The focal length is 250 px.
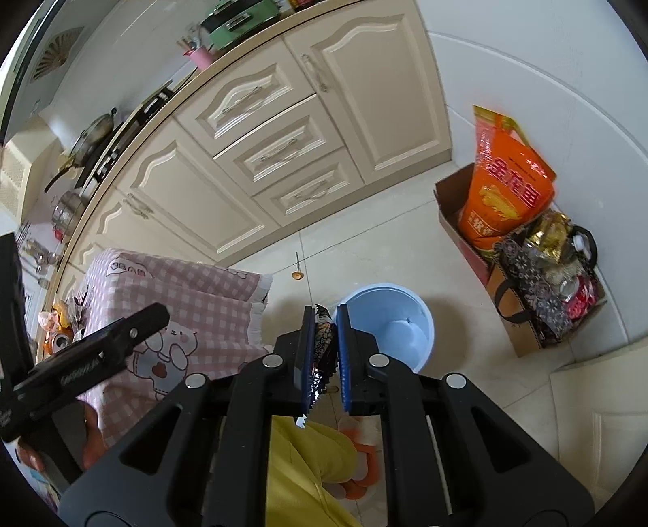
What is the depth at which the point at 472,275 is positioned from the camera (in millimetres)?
716

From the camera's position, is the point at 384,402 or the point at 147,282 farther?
the point at 147,282

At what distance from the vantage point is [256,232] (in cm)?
108.4

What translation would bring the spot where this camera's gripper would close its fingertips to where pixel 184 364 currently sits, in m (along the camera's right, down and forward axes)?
(-0.181, 0.109, 0.128)

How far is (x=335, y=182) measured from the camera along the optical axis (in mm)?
949

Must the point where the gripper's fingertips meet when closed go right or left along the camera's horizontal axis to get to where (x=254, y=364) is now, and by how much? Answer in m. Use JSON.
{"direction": "left", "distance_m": 0.026}

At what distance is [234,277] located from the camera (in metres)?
0.475

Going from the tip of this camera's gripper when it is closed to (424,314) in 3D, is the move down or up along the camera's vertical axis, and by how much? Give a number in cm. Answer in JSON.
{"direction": "down", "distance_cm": 10.1}

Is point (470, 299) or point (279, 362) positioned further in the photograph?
point (470, 299)

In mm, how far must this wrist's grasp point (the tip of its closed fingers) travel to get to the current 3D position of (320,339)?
17

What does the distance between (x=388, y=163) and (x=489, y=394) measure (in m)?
0.882

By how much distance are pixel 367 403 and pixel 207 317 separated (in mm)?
357

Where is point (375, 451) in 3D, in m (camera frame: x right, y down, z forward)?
(0.150, 0.604, 0.560)

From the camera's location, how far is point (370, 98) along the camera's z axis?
690 mm

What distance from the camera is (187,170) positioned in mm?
756

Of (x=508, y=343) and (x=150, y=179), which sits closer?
(x=508, y=343)

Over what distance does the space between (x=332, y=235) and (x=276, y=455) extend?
0.865m

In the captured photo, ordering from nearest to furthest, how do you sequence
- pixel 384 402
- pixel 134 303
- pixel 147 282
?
pixel 384 402 < pixel 134 303 < pixel 147 282

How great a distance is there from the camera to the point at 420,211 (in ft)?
3.011

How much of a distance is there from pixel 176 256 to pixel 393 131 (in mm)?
1122

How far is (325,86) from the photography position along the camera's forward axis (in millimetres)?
637

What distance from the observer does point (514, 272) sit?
1.366 feet

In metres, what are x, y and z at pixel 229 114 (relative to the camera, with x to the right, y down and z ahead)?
(-0.292, -0.412, 0.644)

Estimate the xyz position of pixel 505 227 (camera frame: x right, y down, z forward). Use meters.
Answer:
(0.481, -0.060, 0.543)

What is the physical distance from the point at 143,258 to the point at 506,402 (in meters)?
0.937

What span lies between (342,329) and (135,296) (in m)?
0.309

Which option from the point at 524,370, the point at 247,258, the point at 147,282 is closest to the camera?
the point at 147,282
